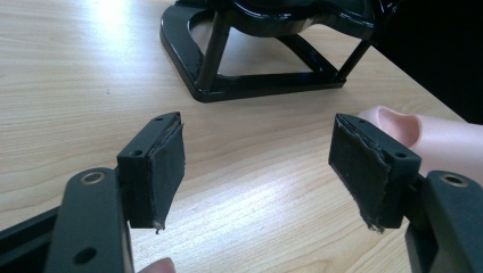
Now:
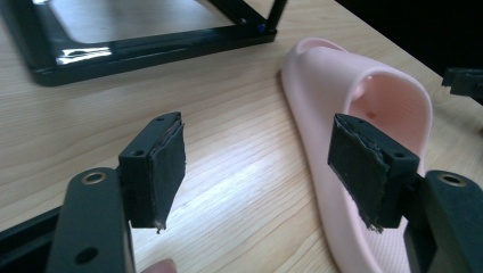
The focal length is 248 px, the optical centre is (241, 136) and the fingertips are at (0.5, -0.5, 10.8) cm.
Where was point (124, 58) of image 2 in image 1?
[248, 88]
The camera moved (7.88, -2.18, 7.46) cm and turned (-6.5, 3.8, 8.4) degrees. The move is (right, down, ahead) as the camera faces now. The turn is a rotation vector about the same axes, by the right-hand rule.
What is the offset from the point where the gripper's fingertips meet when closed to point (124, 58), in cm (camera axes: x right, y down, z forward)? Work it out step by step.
Same point in image 1: (248, 88)
Lens distortion: small
Without the rotation = (248, 88) rotated by (6.5, -3.8, -8.4) degrees = (222, 59)
Shift in x = 222 - 124 = 98 px
Pixels from centre = 222 - 241 = -19 px
Depth = (focal length * move right - pixels from centre * move ahead) / shift = (248 * 7.88 - (-19) * 7.46) / 98 = (1954.24 - (-141.74)) / 98 = 2095.98 / 98 = 21.4 cm
Right of the camera = (x - centre x) * depth / focal length = (124 - 241) * 21.4 / 248 = -10.1 cm
Down from the camera = (y - centre y) * depth / focal length = (58 - 136) * 21.4 / 248 = -6.7 cm
Offset = (right, down, depth) - fingertips = (-10.1, -6.7, 21.4) - (0.5, -0.5, 10.8) = (-10.6, -6.2, 10.6) cm
Is that point where the fingertips would close? no
